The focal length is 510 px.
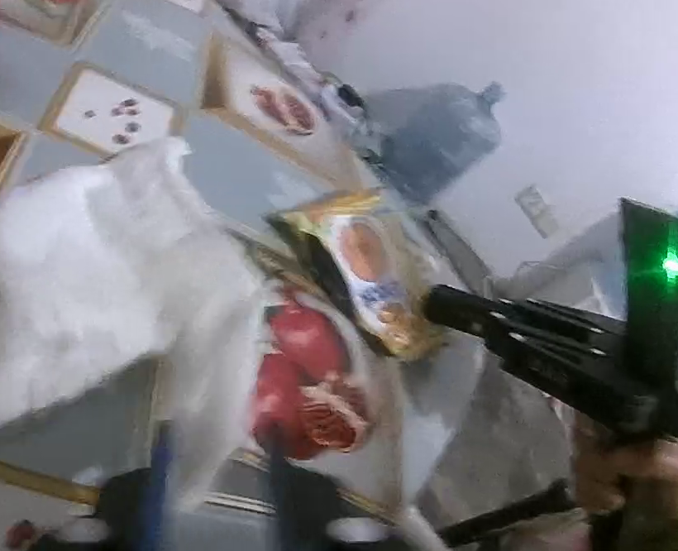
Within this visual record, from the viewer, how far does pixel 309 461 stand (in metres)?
0.19

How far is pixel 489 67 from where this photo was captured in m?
1.52

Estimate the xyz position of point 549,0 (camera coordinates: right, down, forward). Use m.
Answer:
(0.719, -0.864, 1.357)

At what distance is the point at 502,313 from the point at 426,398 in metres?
0.07

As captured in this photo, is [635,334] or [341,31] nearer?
[635,334]

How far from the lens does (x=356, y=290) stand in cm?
26.8

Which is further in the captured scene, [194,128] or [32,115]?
[194,128]

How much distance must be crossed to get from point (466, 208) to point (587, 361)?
1.60 metres

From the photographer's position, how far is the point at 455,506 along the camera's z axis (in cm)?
102.2

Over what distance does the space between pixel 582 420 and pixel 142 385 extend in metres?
0.24

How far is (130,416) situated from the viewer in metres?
0.15

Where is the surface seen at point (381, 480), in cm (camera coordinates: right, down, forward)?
(2.2, 9.1, 21.7)

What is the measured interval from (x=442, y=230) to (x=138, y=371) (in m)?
1.64

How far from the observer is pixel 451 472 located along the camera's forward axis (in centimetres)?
107.5

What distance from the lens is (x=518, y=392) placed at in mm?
1530

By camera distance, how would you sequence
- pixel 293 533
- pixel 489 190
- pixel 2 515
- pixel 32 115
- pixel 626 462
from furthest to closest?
pixel 489 190 > pixel 626 462 > pixel 32 115 > pixel 2 515 > pixel 293 533

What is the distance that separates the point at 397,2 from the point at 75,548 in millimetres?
1750

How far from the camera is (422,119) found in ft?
5.00

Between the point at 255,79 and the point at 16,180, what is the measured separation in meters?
0.22

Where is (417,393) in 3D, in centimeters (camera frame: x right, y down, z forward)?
(4.4, 6.2, 27.0)

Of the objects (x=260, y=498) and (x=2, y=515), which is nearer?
(x=2, y=515)

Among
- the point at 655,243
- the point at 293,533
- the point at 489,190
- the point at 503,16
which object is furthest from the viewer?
the point at 489,190

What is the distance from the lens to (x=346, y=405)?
0.738 feet
